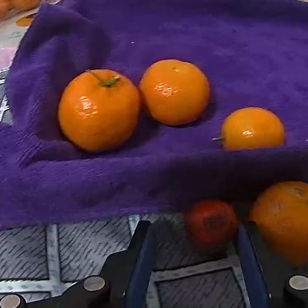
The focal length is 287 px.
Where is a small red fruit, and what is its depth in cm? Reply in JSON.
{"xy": [210, 224], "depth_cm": 11.4}
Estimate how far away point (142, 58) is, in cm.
20.7
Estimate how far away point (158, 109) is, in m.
0.154
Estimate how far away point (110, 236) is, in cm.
12.3
